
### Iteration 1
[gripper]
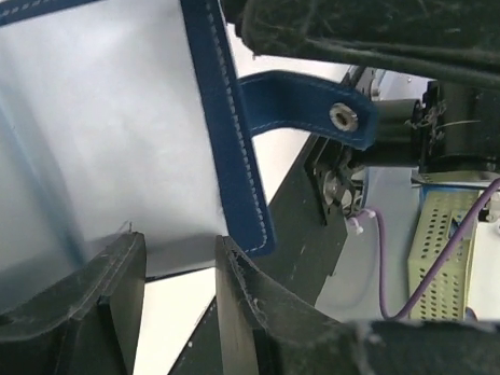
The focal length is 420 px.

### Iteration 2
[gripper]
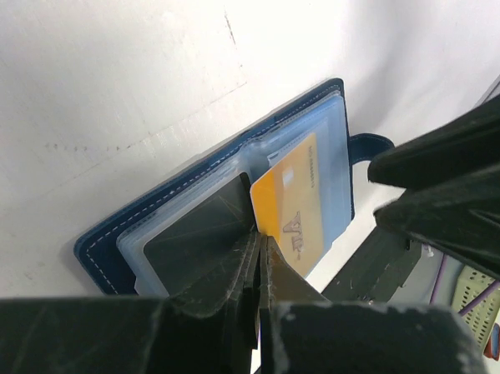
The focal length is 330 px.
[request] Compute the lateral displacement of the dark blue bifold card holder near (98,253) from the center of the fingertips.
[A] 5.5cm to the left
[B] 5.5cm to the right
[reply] [A] 5.5cm to the left
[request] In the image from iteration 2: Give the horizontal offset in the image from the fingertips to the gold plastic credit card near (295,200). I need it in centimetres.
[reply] 1.7cm to the right
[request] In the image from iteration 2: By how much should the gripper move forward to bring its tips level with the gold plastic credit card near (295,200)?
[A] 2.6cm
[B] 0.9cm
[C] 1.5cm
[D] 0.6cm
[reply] [A] 2.6cm
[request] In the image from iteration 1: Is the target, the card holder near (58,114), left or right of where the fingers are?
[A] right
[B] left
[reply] [B] left
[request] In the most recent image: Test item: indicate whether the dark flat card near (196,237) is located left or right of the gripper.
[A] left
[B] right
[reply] [A] left
